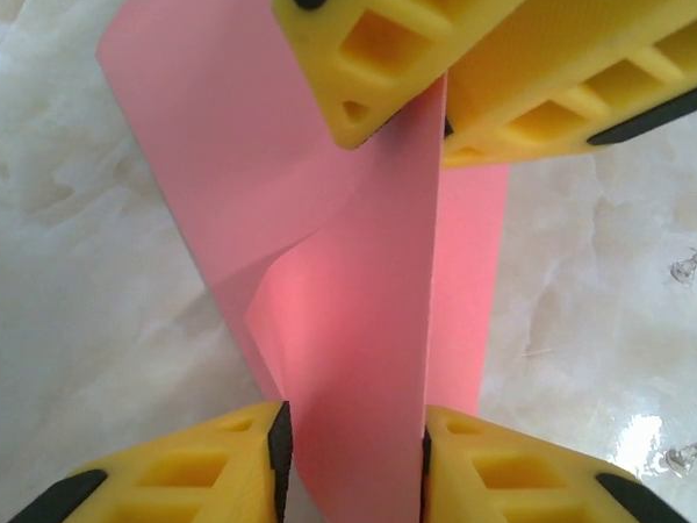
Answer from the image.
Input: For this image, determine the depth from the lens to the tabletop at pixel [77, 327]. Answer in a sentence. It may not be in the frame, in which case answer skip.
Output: Relative to the camera, the tabletop at pixel [77, 327] sits at a depth of 119 millimetres.
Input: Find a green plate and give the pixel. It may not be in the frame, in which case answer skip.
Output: skip
